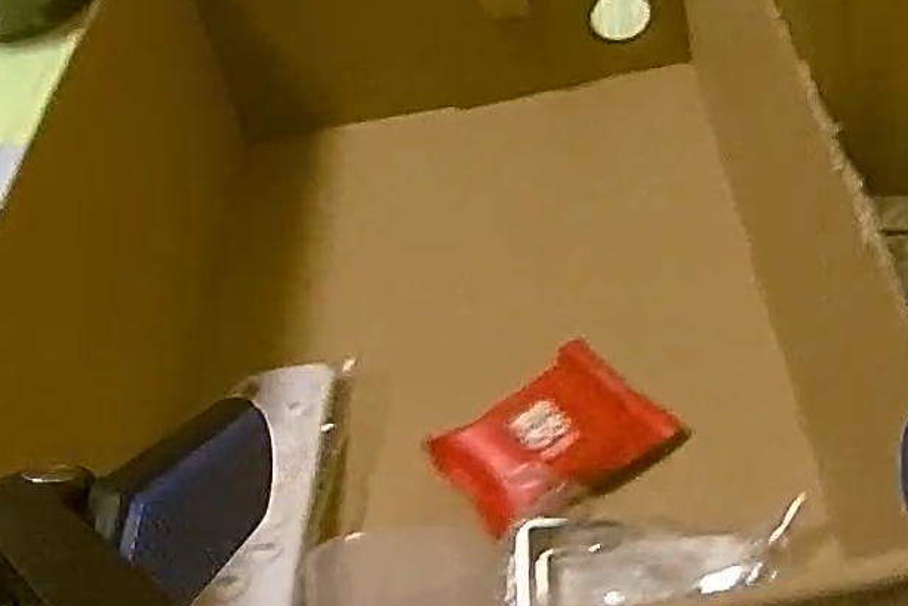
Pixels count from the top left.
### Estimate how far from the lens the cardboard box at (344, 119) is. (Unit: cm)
49.1cm

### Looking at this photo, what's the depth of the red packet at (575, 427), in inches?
13.0in

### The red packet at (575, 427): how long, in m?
0.061m

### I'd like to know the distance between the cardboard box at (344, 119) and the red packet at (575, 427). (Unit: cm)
21.4cm

